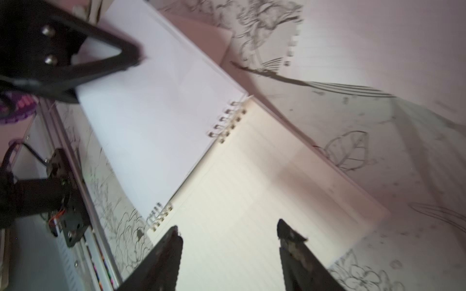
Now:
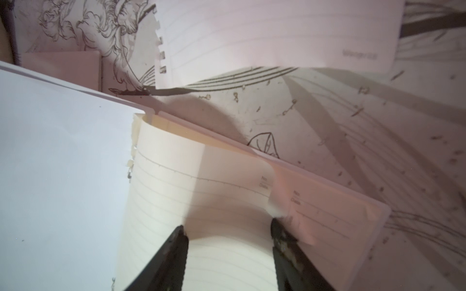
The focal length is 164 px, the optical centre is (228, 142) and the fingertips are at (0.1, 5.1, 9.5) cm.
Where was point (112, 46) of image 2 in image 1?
[247, 32]
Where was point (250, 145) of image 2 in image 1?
[345, 137]
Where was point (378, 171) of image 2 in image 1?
[443, 180]
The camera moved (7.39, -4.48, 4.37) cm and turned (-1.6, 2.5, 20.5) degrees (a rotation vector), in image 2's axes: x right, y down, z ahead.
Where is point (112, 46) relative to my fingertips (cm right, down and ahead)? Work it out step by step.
In image 1: (247, 32)
Lens distortion: small
With the camera's turn undone = (247, 32) rotated by (1.6, -2.5, -20.5) degrees = (199, 27)
Shift in x = 199 - 112 = 87 px
Pixels from centre = 199 - 228 = -29 px
Depth = (focal length * move right - pixels from centre * move ahead) / shift = (164 * 7.39 - (-29) * 4.37) / 87 = (1211.96 - (-126.73)) / 87 = 1338.69 / 87 = 15.4 cm
Right of the camera ≈ -10.9 cm
Down from the camera ≈ -8.5 cm
Offset = (right, down, depth) - fingertips = (-10.9, -8.5, 15.4) - (0.1, 5.1, 9.5) = (-11.0, -13.6, 5.9) cm
Would the fingertips close on that exact spot? no
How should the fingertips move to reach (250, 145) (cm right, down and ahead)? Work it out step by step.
In image 1: (345, 137)
Lens distortion: small
With the camera's turn undone = (345, 137) rotated by (1.6, -2.5, -20.5) degrees = (326, 94)
Shift in x = 326 - 250 = 76 px
Pixels from centre = 326 - 228 = 98 px
Depth = (focal length * move right - pixels from centre * move ahead) / shift = (164 * 7.39 - 98 * 4.37) / 76 = (1211.96 - 428.26) / 76 = 783.7 / 76 = 10.3 cm
Right of the camera = (x - centre x) * depth / focal length = (250 - 228) * 10.3 / 164 = 1.4 cm
Down from the camera = (y - centre y) * depth / focal length = (145 - 142) * 10.3 / 164 = 0.2 cm
Offset = (right, down, depth) - fingertips = (1.4, 0.2, 10.3) - (0.1, 5.1, 9.5) = (1.3, -4.9, 0.8) cm
Would the fingertips close on that exact spot? no
